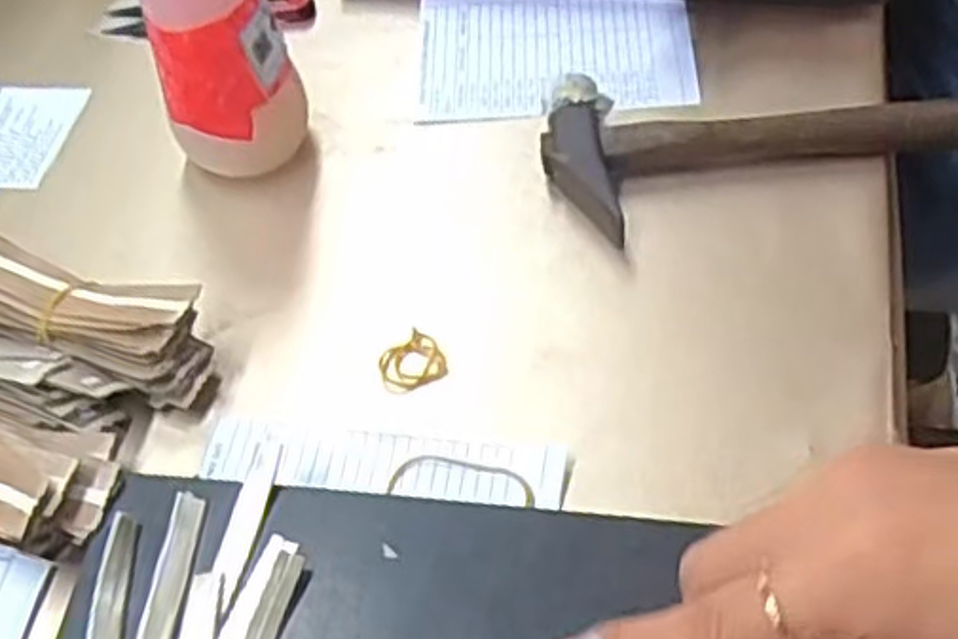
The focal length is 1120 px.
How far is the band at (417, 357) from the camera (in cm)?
47.0
